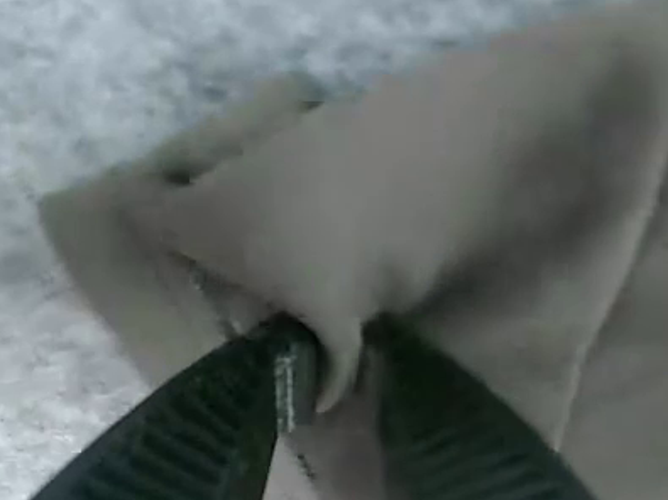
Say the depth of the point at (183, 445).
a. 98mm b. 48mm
a
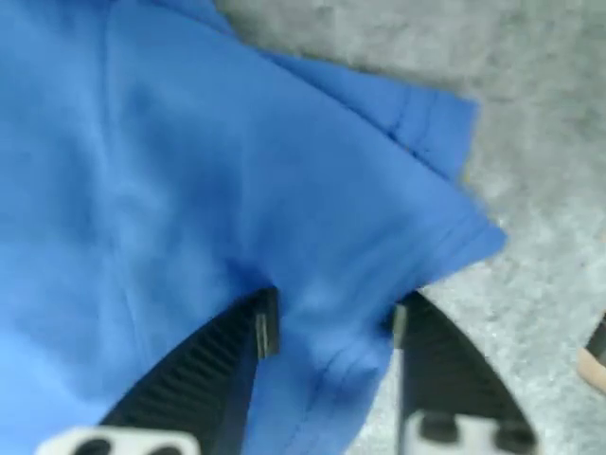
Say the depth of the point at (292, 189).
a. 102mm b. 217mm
a
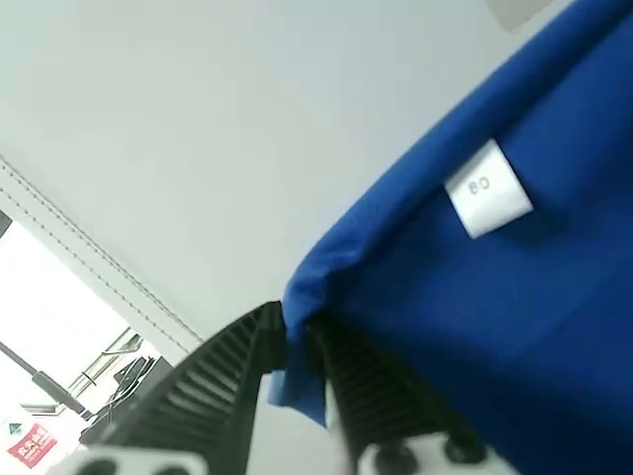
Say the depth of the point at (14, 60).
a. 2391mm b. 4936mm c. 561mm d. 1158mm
c
